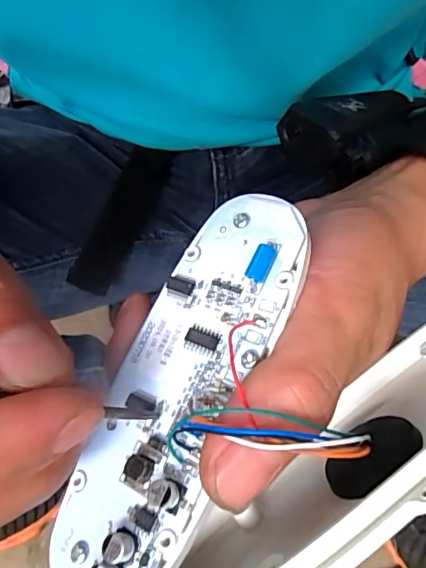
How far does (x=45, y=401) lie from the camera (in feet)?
0.340

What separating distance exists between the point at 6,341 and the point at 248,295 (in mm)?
61

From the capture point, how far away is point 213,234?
151 millimetres

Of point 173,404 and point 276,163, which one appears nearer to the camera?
point 173,404

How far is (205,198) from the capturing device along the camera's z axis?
35.8 centimetres

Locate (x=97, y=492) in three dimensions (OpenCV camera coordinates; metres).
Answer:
(-0.030, 0.054, 0.132)

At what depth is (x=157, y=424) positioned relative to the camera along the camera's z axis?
5.24 inches

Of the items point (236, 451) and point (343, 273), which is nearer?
point (236, 451)

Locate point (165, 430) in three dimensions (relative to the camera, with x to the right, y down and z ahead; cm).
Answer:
(-1.2, 3.8, 13.2)

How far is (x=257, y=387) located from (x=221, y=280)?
0.037 meters

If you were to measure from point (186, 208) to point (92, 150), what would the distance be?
77 mm

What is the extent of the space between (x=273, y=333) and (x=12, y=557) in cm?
56.1

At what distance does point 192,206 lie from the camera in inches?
14.34

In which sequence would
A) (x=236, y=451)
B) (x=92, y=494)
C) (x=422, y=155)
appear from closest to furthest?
1. (x=236, y=451)
2. (x=92, y=494)
3. (x=422, y=155)

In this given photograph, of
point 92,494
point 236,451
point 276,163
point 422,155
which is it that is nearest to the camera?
point 236,451

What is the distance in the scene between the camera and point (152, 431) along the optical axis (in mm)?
133

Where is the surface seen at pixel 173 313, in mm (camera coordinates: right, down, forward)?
(-11, 8, 145)

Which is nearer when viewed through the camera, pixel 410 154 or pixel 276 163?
pixel 410 154

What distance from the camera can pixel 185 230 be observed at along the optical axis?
37.6cm

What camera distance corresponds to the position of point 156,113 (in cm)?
28.4

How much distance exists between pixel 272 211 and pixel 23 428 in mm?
86

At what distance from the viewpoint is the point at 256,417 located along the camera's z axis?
0.114m

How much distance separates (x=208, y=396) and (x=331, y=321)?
37 millimetres
